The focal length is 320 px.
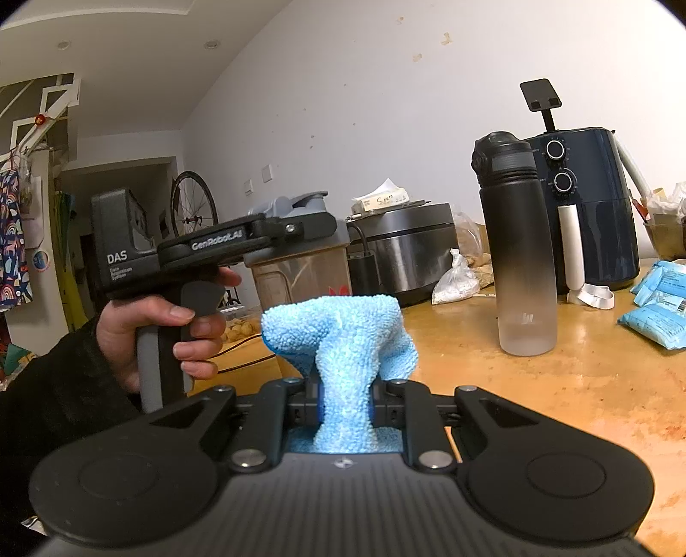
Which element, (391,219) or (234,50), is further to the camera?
(234,50)

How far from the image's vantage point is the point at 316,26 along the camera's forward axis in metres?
1.219

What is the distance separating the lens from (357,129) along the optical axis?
1246mm

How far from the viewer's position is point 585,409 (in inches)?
7.23

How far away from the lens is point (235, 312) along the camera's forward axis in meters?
0.720

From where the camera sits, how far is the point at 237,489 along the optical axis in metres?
0.046

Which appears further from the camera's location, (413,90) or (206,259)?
(413,90)

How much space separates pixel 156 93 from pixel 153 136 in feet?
2.206

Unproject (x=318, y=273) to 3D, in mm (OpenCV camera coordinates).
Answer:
(-18, -12, 259)

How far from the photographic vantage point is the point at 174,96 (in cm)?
198.2

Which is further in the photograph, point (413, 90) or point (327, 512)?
point (413, 90)

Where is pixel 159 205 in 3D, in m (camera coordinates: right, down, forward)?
(-1.948, -0.892, 2.955)

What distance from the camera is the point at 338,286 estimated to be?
0.273 m

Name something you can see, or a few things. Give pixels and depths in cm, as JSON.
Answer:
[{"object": "blue cloth", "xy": [343, 339], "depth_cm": 11.0}]

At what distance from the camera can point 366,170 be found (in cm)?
127.1

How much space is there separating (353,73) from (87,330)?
1.402 metres

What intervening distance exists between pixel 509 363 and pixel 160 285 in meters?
0.344

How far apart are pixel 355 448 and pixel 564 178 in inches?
21.51
